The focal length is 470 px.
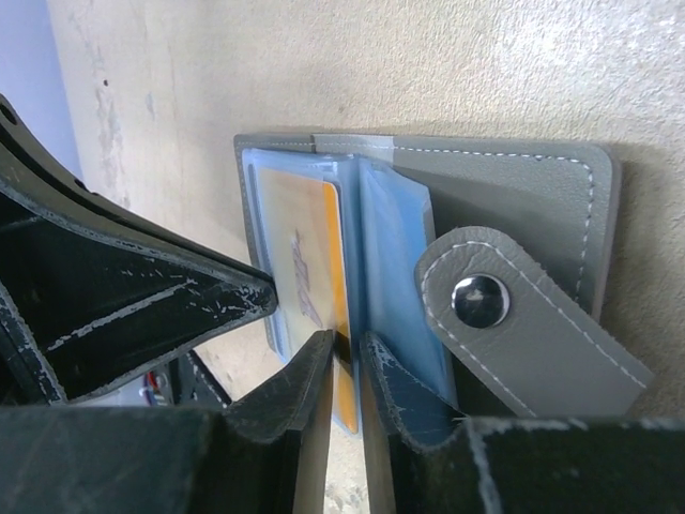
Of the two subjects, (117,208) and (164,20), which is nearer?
(117,208)

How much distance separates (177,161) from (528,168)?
0.798 ft

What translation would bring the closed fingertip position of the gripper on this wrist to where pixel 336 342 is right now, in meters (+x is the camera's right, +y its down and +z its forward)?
(-0.002, -0.002, -0.003)

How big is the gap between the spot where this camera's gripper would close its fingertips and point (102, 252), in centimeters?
8.4

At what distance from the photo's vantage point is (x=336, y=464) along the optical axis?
20.8cm

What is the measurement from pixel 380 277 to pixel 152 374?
37.8 centimetres

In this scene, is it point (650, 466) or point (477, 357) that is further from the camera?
point (477, 357)

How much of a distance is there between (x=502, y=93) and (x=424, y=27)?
29mm

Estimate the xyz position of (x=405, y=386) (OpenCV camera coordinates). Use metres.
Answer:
(0.013, 0.026, 0.093)

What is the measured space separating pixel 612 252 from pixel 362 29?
0.090 m

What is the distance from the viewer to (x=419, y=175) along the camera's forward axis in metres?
0.120

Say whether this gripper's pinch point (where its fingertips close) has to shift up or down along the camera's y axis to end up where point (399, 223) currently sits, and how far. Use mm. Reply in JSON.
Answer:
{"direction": "up", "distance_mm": 36}

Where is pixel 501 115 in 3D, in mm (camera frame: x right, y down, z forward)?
(36, -32, 104)

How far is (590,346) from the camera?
0.079 metres

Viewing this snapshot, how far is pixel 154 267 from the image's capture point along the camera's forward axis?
159 millimetres

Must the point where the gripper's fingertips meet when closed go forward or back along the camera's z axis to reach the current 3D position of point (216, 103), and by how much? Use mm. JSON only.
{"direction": "forward", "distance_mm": 75}

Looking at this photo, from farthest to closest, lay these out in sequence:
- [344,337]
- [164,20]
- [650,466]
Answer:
[164,20], [344,337], [650,466]

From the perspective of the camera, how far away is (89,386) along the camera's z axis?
0.159 m

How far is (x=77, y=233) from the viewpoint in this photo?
0.146 metres

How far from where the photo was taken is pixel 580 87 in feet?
0.291

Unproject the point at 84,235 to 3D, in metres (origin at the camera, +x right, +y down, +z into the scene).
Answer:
(-0.078, -0.007, 0.141)

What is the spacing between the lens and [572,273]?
0.307ft

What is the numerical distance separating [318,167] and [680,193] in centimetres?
8.5

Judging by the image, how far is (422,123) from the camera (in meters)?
0.123

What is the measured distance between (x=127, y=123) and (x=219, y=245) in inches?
6.65

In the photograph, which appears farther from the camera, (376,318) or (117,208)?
(117,208)

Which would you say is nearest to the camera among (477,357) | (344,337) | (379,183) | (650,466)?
(650,466)
